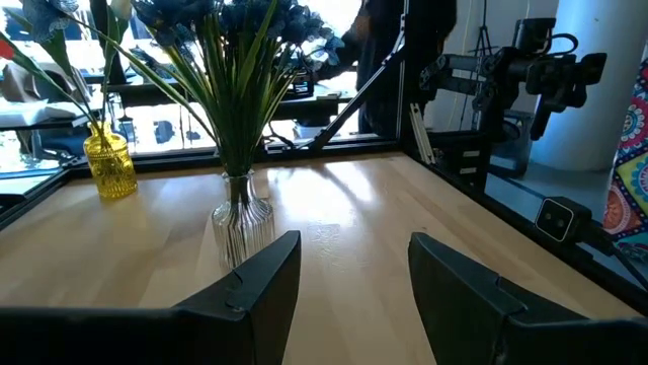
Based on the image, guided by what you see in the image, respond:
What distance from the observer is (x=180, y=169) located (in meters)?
0.696

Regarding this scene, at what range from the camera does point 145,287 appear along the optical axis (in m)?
0.354

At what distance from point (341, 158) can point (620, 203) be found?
1826mm

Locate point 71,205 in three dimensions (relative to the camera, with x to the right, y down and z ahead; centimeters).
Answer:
(-43.0, 3.2, 54.5)

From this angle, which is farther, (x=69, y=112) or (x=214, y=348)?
(x=69, y=112)

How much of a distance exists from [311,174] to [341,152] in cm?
14.2

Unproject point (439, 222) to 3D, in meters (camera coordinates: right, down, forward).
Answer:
(0.165, 0.053, 0.477)

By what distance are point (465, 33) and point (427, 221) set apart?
3.594 m

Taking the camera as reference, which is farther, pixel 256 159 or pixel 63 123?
pixel 63 123

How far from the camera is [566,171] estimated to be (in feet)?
10.014

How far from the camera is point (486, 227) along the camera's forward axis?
1.511ft

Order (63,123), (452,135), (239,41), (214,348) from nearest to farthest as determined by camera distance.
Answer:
(214,348) → (239,41) → (452,135) → (63,123)

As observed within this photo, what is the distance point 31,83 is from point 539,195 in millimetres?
4017

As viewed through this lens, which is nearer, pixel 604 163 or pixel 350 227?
pixel 350 227

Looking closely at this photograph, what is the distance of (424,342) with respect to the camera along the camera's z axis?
0.932 ft

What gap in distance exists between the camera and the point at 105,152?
55.5 cm

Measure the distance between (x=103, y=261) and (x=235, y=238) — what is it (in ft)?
0.692

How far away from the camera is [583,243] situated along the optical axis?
39.1cm

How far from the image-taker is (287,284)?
0.069m

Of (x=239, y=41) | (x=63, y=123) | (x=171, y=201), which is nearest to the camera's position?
(x=239, y=41)

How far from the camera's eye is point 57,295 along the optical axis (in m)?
0.344

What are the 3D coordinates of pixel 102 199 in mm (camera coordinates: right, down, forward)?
(-390, 23, 565)

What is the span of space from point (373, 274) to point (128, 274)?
282mm
